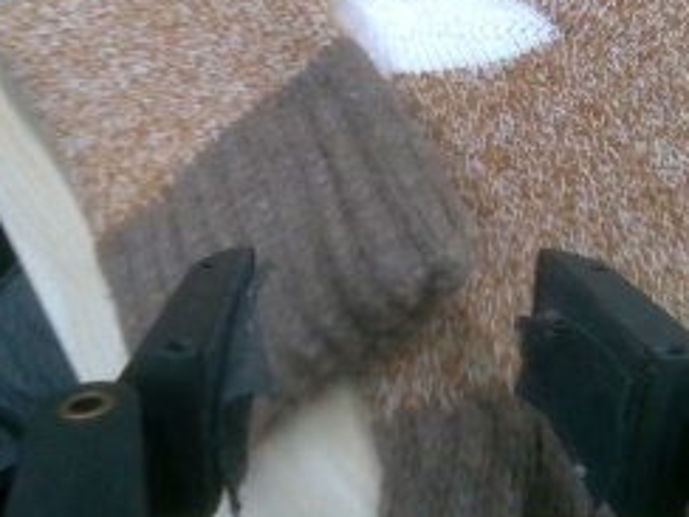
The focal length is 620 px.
From where the picture was taken, pixel (560, 83) is about 6.2 inches away.
The photo places pixel (585, 224) at a depth of 5.4 inches.
The distance between the lens and pixel (464, 52) is 6.5 inches.
The nearer to the camera, of pixel (478, 244) and pixel (456, 507), is pixel (456, 507).
